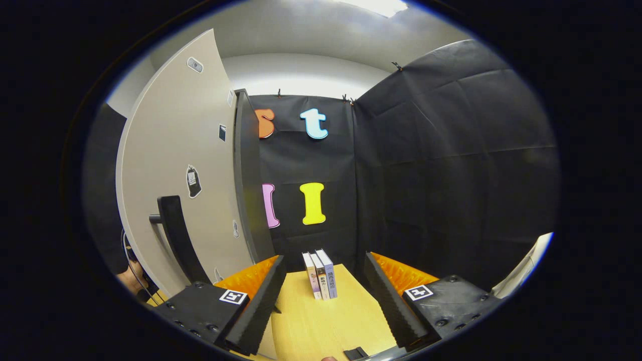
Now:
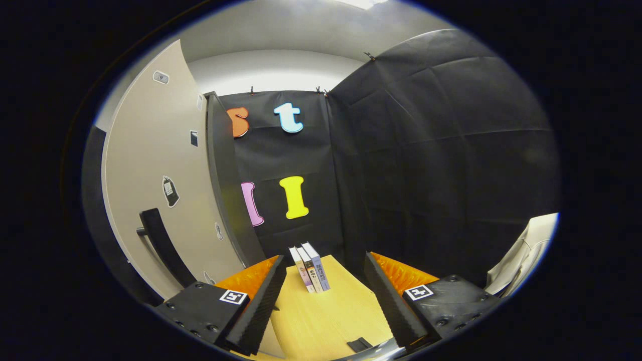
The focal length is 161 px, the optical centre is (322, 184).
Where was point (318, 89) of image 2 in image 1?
[344, 97]
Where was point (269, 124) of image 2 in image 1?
[295, 128]
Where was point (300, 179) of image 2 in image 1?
[320, 186]
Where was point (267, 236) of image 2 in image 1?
[281, 239]
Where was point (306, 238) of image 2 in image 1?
[320, 245]
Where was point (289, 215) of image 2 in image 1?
[305, 221]
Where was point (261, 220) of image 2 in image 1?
[277, 223]
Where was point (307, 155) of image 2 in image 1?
[330, 162]
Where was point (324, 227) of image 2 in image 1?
[339, 236]
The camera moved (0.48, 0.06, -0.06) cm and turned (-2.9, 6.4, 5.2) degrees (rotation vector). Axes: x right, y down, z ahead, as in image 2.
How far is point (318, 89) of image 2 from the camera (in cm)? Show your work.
In image 1: (344, 97)
Lens distortion: too large to triangulate
Estimated depth ≈ 30.6 cm
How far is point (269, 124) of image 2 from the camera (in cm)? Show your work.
In image 1: (295, 128)
Lens distortion: too large to triangulate
Estimated depth ≈ 26.0 cm
